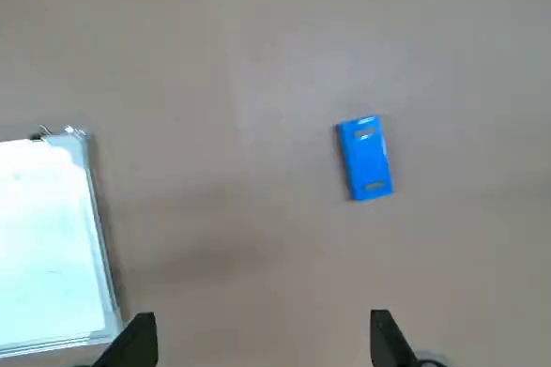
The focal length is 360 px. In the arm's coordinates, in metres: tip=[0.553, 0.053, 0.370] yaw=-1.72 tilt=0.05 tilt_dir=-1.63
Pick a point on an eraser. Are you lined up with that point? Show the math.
Eraser: at (364, 158)
Spot straight below the gripper: (269, 196)
Gap right in the picture: about 0.127 m
Gap up in the picture: about 0.054 m
Picture right, in the arm's axes = (cos(yaw), sin(yaw)) = (cos(-1.72), sin(-1.72)) = (-0.149, -0.989)
Picture up, in the arm's axes = (-sin(yaw), cos(yaw)) = (0.989, -0.149)
Move = gap right * picture right + gap up * picture up = 0.127 * (-0.149, -0.989) + 0.054 * (0.989, -0.149) = (0.034, -0.134) m
New position = tip + move = (0.553, 0.053) + (0.034, -0.134) = (0.587, -0.081) m
Distance to move = sqrt(0.034^2 + (-0.134)^2) = 0.138 m
Lined up (within 0.02 m)? 0.138 >= 0.02, so no
